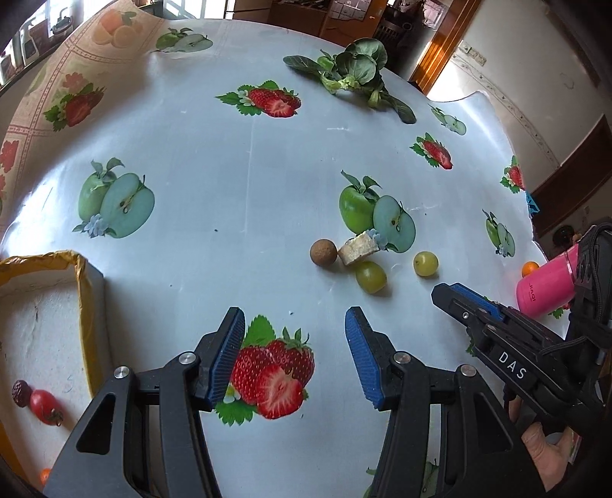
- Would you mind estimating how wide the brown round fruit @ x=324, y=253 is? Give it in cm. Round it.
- Best guess: 2 centimeters.
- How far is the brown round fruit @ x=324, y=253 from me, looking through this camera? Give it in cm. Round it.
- Estimated at 18 centimeters.
